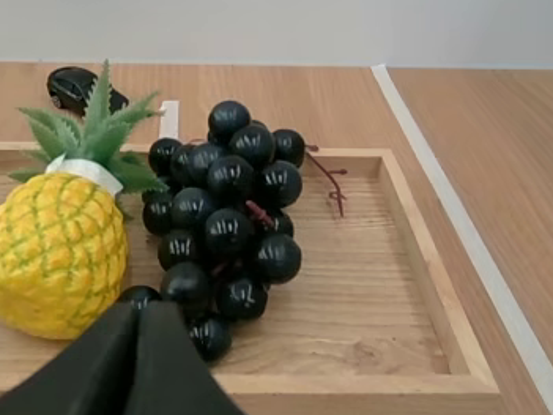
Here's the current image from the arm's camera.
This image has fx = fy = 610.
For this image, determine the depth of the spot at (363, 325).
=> ~277 mm
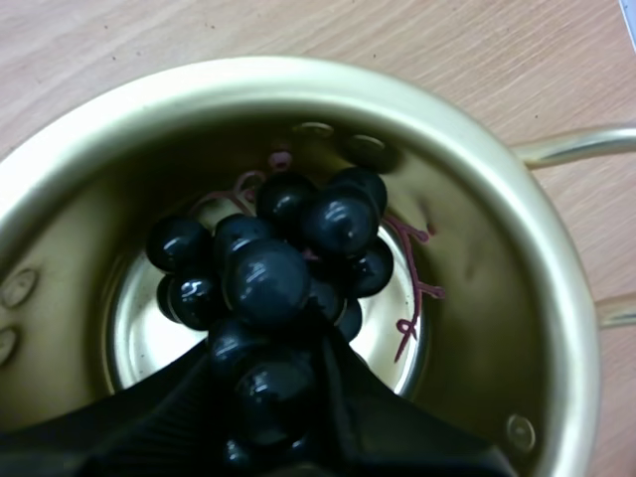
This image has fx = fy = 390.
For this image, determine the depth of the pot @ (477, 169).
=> ~89 mm
